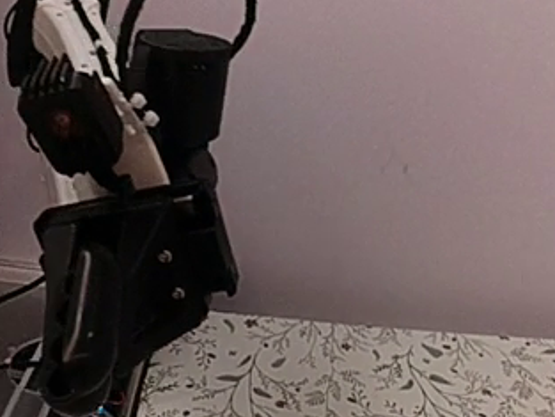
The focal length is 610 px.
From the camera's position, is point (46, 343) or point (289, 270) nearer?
point (46, 343)

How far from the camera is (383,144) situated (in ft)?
2.49

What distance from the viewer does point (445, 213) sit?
794 millimetres

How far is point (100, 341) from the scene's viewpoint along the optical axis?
0.693ft

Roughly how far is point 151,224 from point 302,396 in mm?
416

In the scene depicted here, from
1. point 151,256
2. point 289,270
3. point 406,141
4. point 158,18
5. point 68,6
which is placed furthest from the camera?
point 289,270

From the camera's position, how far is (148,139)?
0.30 m

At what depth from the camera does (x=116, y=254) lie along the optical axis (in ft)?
0.87

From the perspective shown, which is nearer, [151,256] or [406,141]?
[151,256]

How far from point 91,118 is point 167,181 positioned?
0.07 metres

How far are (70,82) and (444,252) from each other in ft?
2.18

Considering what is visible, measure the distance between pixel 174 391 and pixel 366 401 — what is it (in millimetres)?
209

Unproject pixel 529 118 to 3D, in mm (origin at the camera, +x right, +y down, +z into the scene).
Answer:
(328, -123, 742)

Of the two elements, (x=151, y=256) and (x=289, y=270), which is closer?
(x=151, y=256)

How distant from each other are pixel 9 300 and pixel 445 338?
1.889 ft

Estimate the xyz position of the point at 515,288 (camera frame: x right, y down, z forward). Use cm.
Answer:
(34.9, 11.7, 83.7)

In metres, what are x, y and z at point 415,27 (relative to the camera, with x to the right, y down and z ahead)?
(0.163, -0.222, 0.702)

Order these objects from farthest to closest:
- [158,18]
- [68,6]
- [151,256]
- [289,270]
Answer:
[289,270] > [158,18] > [68,6] > [151,256]

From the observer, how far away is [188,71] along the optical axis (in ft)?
1.11

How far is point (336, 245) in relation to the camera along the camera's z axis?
31.97 inches

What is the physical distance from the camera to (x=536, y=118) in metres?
0.74

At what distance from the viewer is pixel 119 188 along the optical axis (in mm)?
295

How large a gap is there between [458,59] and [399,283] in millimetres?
319
